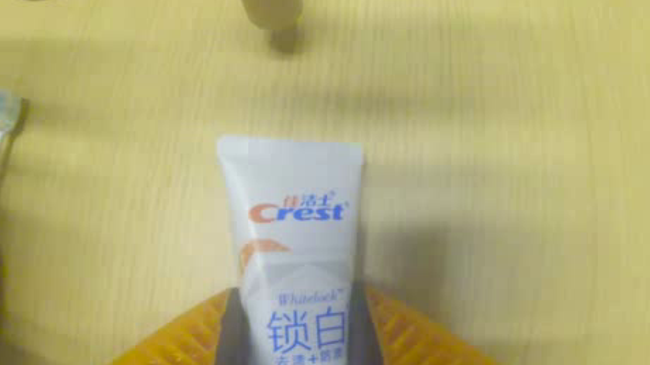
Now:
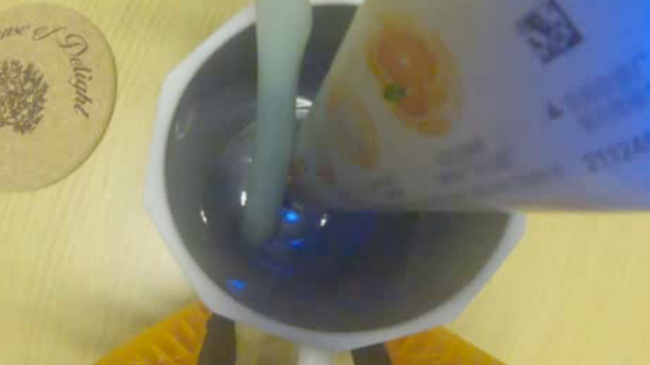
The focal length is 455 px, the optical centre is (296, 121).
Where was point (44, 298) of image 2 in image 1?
[82, 53]
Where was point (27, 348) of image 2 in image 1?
[62, 107]
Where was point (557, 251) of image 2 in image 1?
out of view
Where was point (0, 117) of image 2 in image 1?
out of view
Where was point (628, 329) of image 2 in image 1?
out of view
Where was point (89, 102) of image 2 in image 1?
out of view
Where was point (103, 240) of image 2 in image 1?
out of view
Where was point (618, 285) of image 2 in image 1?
out of view
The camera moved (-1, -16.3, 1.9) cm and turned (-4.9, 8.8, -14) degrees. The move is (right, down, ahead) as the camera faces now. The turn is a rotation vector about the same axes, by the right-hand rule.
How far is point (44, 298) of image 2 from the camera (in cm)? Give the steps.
Same point in image 1: (82, 53)
Lens distortion: too large to triangulate
Depth by eye ≈ 15.6 cm
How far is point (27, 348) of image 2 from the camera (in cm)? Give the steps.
Same point in image 1: (62, 107)
Lens distortion: too large to triangulate
Depth by eye ≈ 14.9 cm
